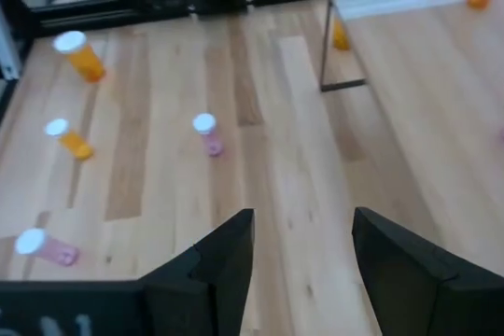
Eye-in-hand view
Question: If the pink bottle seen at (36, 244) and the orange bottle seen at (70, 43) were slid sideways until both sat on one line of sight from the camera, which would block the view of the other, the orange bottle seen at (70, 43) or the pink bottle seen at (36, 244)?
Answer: the pink bottle

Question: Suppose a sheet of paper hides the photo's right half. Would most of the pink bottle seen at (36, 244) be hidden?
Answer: no

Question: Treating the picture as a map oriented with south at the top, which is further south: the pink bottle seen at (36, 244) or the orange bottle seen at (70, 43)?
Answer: the orange bottle

